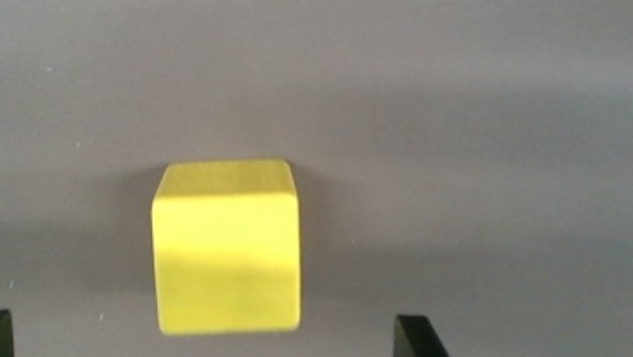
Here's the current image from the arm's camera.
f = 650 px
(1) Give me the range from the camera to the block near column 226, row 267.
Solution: 21.9cm.
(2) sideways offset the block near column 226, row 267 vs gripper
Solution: Close to 0.3cm to the right.
